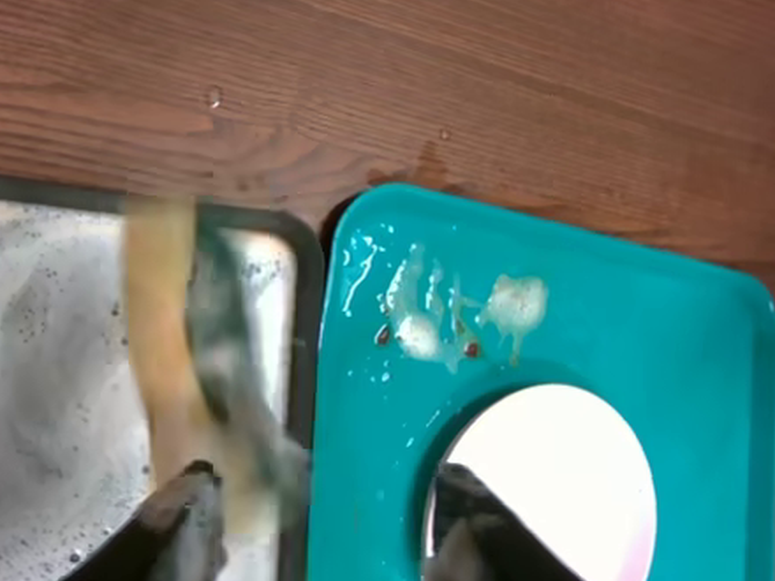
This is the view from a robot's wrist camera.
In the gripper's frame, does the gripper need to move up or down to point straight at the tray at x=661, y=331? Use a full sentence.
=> In the gripper frame, the vertical direction toward the tray at x=661, y=331 is down.
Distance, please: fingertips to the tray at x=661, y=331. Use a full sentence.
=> The gap from the gripper tips to the tray at x=661, y=331 is around 437 mm.
